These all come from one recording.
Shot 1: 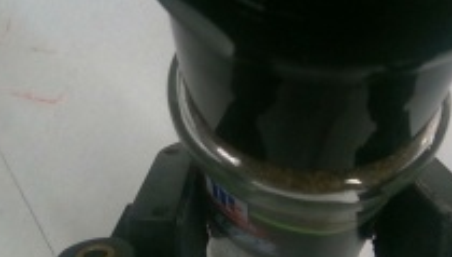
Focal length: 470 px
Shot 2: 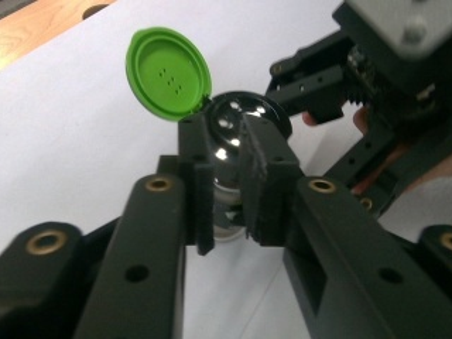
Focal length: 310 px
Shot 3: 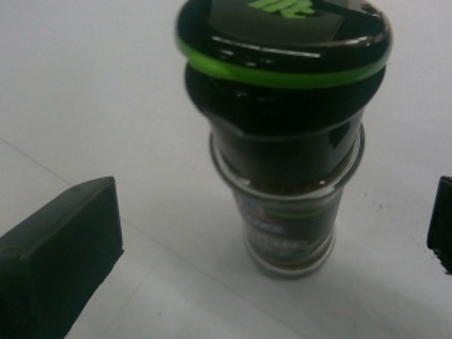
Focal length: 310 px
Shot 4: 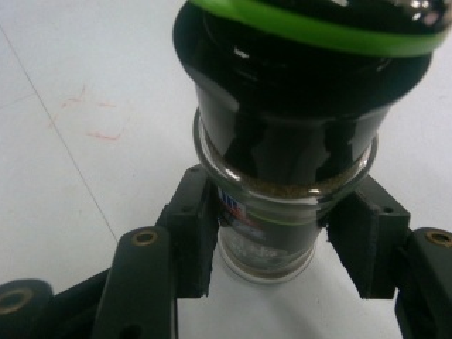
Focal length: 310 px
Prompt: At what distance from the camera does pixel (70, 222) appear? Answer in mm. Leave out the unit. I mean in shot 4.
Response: 145

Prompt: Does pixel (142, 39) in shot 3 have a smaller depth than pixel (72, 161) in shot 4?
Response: No.

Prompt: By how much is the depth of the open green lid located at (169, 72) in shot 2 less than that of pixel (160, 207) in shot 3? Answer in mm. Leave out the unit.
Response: 32

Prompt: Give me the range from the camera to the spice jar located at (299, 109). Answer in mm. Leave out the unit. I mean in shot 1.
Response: 49

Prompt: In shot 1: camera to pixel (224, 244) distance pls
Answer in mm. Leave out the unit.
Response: 85

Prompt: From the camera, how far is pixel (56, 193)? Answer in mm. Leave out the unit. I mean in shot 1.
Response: 149

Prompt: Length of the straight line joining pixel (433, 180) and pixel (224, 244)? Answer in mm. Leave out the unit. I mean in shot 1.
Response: 39

